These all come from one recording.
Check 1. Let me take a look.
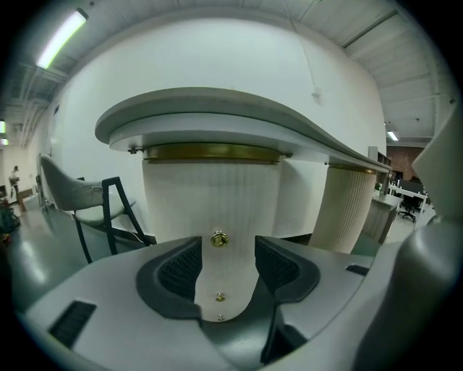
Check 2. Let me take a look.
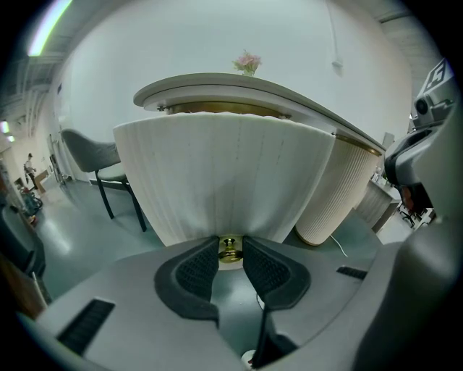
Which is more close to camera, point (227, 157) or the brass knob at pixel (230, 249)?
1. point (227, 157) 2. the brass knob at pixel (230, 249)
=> 1
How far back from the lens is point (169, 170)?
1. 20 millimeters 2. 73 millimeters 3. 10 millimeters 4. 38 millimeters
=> 2
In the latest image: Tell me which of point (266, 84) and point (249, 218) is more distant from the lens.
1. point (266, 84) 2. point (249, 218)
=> 1
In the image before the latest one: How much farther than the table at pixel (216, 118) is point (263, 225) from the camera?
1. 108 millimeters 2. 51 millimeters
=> 1
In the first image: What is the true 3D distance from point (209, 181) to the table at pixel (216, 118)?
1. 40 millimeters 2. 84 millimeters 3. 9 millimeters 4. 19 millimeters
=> 2
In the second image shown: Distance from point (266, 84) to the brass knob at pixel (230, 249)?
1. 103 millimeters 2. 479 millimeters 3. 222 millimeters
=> 3
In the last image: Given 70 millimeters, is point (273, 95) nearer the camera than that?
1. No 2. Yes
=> 1
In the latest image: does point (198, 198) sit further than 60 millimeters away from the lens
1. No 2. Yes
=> 2
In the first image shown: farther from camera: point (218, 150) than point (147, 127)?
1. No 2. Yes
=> 2
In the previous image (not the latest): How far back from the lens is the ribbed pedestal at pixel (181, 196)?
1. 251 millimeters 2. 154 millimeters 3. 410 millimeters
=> 2
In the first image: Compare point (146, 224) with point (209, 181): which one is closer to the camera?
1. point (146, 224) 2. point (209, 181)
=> 2
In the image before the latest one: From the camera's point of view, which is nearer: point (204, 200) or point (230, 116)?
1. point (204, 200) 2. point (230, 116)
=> 2
